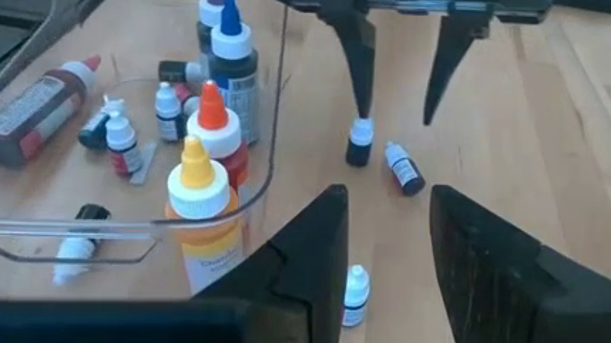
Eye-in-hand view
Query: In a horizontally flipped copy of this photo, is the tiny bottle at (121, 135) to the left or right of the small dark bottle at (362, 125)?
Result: right
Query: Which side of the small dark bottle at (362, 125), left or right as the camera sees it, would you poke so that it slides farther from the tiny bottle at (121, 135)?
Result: left
